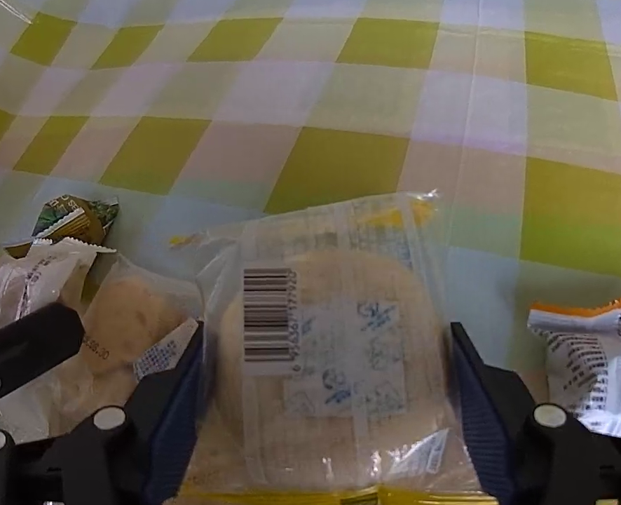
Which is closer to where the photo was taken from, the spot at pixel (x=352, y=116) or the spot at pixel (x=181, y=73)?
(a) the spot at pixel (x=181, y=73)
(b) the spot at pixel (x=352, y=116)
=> (b)
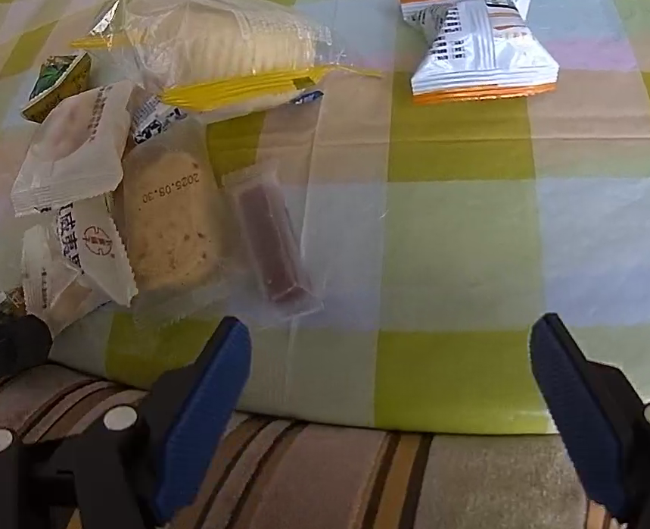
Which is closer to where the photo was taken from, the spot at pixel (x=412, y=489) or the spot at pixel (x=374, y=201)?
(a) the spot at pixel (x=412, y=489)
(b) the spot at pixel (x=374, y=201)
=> (a)
